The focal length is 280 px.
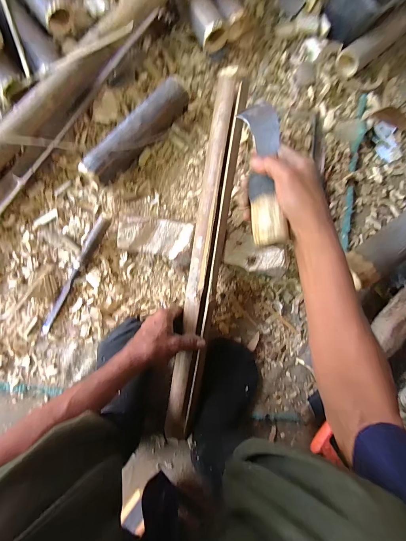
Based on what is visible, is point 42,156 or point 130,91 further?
point 130,91

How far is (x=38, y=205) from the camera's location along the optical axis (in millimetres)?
542

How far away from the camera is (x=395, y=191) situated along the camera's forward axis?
632 millimetres

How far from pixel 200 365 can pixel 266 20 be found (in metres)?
0.736

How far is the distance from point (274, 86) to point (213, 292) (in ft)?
1.560

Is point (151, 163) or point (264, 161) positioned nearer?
point (264, 161)

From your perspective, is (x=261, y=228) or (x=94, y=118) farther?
(x=94, y=118)

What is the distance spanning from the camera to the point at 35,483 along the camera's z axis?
17.8 centimetres

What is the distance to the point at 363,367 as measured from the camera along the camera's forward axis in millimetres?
313

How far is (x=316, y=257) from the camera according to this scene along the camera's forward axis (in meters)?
0.329

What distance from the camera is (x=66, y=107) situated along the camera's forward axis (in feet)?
1.719

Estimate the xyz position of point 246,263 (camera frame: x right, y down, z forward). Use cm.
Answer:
(8.4, -1.3, 53.9)

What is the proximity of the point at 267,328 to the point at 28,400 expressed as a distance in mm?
483

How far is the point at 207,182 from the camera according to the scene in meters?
0.491

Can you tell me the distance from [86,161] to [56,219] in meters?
0.124

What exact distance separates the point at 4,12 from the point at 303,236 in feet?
2.109

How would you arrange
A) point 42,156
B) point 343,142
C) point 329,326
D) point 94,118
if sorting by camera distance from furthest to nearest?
point 343,142 > point 94,118 > point 42,156 > point 329,326

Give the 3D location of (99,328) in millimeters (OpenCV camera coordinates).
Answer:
(-200, 112, 544)

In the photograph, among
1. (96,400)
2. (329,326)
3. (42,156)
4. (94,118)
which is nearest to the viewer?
(329,326)

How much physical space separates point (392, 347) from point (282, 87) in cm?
58.7

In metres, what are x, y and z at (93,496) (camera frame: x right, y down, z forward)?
(-0.085, 0.177, 0.219)

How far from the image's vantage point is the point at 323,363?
13.56 inches

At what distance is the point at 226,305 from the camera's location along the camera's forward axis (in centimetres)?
58.2
